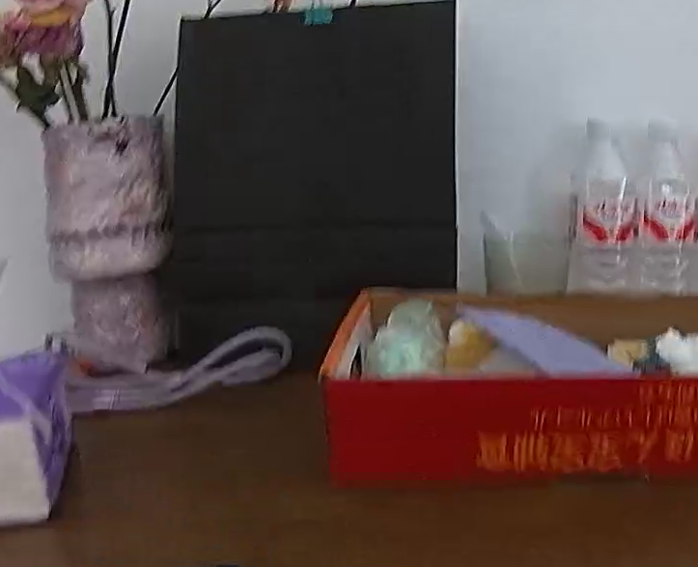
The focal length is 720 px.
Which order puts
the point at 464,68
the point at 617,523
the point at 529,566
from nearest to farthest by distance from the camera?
the point at 529,566
the point at 617,523
the point at 464,68

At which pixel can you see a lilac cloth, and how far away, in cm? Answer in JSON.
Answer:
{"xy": [534, 341], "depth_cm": 48.6}

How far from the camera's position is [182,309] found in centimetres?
64.7

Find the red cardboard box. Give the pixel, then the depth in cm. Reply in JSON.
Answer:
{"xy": [582, 423], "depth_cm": 38.4}

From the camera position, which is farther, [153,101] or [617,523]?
[153,101]

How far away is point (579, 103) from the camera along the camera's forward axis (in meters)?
0.680

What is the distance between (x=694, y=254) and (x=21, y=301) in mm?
732

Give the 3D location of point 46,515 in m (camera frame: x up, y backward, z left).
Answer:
(-0.127, -0.384, 0.183)

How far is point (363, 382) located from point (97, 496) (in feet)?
0.604

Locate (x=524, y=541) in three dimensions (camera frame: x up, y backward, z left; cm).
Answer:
(-13.0, -34.1, -8.7)

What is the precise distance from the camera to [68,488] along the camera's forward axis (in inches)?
16.99

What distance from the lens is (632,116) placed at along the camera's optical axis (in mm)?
675

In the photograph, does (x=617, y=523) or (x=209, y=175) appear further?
(x=209, y=175)

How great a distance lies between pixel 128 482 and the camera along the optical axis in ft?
1.430

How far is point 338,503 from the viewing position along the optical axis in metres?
0.395

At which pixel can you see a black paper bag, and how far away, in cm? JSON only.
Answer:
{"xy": [317, 162], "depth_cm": 61.4}

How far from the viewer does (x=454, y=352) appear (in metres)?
0.530

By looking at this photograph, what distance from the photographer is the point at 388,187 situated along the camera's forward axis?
23.92 inches

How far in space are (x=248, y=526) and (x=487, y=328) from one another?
20.7cm

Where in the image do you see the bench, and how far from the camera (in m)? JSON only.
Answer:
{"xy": [486, 539], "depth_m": 0.347}

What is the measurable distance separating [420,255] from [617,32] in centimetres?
31.1
